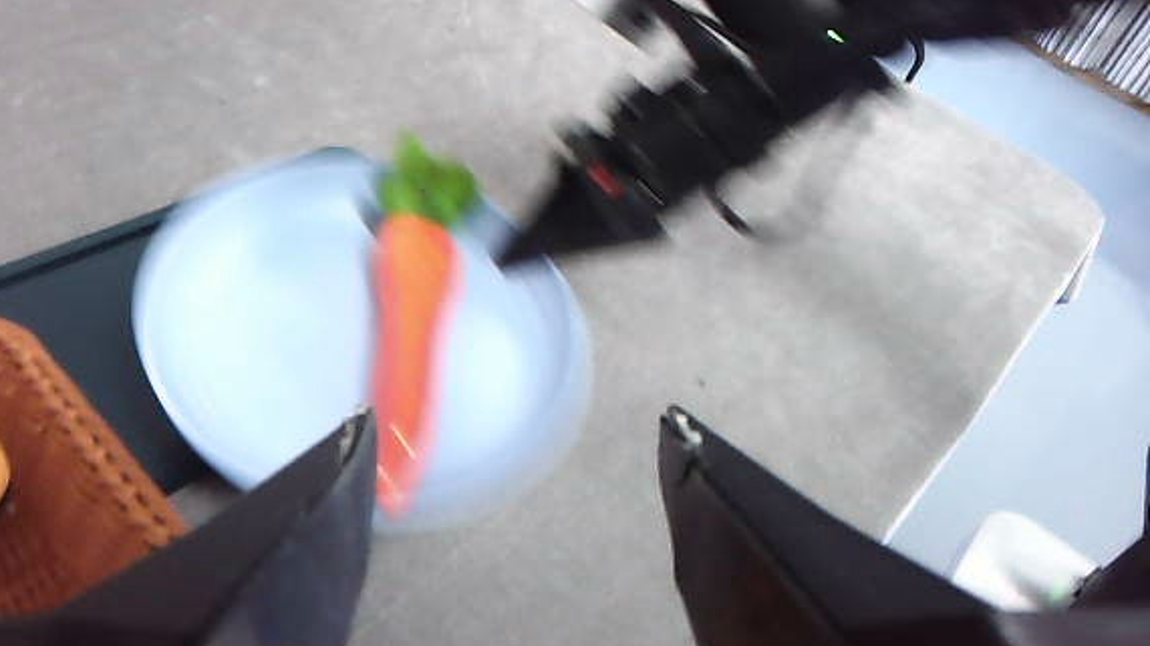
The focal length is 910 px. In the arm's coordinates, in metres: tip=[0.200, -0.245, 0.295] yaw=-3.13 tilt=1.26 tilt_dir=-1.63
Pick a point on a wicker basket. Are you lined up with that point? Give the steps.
Wicker basket: pixel (83, 514)
Spot straight below the gripper: below the picture
Offset right in the picture ≈ -0.122 m
Offset up in the picture ≈ 0.127 m
Picture right, in the arm's axes = (cos(yaw), sin(yaw)) = (cos(-3.13), sin(-3.13)) = (-1.000, -0.012)
Picture up, in the arm's axes = (-sin(yaw), cos(yaw)) = (0.012, -1.000)
Move = offset right · picture right + offset up · picture up = -0.122 · (-1.000, -0.012) + 0.127 · (0.012, -1.000) = (0.124, -0.126) m
Goal = tip + move = (0.200, -0.245) + (0.124, -0.126) = (0.324, -0.371) m
Length of the move = √(0.124² + (-0.126)²) = 0.177 m
Lined up (within 0.02 m)? 0.177 ≥ 0.02, so no
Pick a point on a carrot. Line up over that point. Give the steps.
Carrot: pixel (413, 292)
Spot straight below the gripper: below the picture
Offset right in the picture ≈ -0.008 m
Offset up in the picture ≈ 0.288 m
Picture right, in the arm's axes = (cos(yaw), sin(yaw)) = (cos(-3.13), sin(-3.13)) = (-1.000, -0.012)
Picture up, in the arm's axes = (-sin(yaw), cos(yaw)) = (0.012, -1.000)
Move = offset right · picture right + offset up · picture up = -0.008 · (-1.000, -0.012) + 0.288 · (0.012, -1.000) = (0.011, -0.288) m
Goal = tip + move = (0.200, -0.245) + (0.011, -0.288) = (0.211, -0.533) m
Length of the move = √(0.011² + (-0.288)²) = 0.288 m
Lined up already (within 0.02 m)? 0.288 ≥ 0.02, so no
